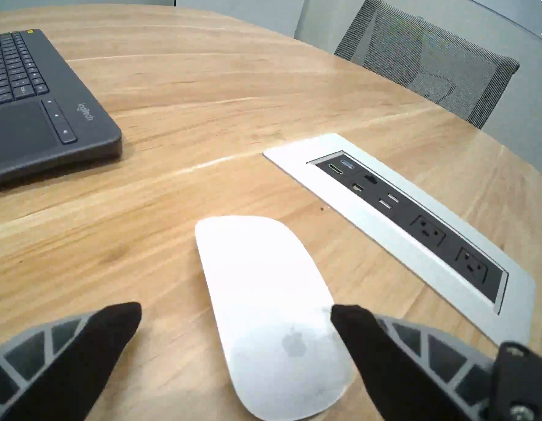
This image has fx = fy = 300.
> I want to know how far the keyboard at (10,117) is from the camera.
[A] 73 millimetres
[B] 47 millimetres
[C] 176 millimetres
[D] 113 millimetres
C
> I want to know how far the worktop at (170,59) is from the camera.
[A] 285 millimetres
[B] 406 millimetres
B
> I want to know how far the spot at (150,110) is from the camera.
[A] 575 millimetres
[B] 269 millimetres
B
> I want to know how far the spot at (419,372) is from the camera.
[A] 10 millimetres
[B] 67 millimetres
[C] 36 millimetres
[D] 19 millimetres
B
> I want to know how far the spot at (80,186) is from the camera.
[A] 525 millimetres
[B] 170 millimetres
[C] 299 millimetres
B
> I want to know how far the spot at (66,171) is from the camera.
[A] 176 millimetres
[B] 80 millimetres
A
